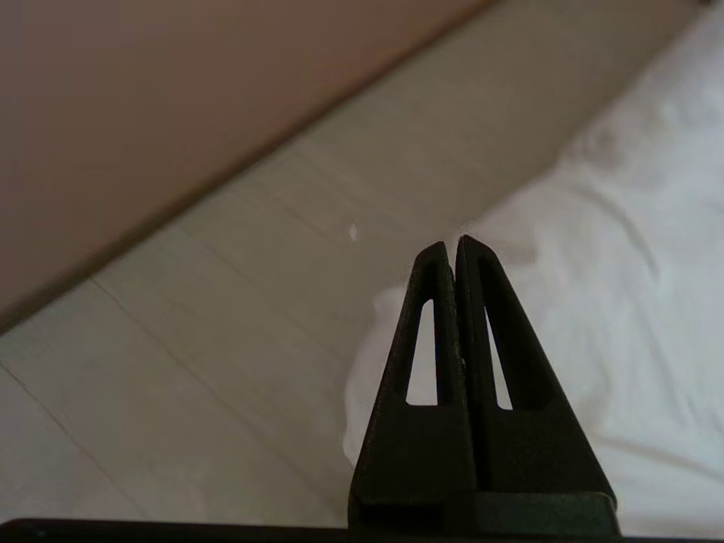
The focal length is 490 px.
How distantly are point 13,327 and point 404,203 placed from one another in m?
0.839

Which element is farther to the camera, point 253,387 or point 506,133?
point 506,133

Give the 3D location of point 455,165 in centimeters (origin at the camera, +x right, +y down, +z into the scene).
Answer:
(24.8, -28.0, 128.6)

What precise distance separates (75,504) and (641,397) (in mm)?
886

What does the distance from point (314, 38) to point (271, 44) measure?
0.122 m

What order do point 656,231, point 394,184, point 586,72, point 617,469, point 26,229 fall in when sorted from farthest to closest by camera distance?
1. point 586,72
2. point 394,184
3. point 26,229
4. point 656,231
5. point 617,469

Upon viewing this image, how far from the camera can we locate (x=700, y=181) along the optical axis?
45.6 cm

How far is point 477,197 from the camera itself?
123.0cm

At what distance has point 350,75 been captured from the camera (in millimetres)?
1300

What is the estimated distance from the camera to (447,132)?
1.353 m

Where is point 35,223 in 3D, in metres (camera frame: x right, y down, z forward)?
(-0.552, -0.081, 0.893)

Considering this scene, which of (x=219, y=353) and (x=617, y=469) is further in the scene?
(x=219, y=353)

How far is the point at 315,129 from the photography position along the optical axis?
1.324 meters

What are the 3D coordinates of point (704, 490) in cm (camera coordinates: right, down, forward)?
(22.1, 14.2, 29.4)

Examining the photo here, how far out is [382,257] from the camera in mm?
1116

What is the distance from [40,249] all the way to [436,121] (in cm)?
97.7

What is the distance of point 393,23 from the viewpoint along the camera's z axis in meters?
1.290

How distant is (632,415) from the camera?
0.332 metres

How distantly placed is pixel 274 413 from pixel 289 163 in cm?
62.8

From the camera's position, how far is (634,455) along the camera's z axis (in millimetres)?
313

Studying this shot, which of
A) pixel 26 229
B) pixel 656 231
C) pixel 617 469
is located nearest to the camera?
pixel 617 469

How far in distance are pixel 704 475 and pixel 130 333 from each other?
3.171 ft

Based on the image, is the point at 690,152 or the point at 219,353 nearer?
the point at 690,152
